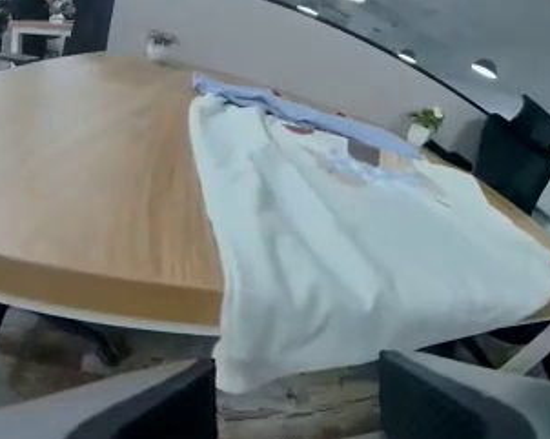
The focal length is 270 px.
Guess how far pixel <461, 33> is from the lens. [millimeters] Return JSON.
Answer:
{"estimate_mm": 4385}
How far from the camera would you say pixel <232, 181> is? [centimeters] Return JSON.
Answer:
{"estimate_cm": 16.9}
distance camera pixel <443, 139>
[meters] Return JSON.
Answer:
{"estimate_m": 0.969}
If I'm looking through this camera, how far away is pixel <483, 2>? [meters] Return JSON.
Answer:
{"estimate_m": 3.099}
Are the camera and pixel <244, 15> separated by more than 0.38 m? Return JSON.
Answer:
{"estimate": true}
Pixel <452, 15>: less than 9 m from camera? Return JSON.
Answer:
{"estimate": true}
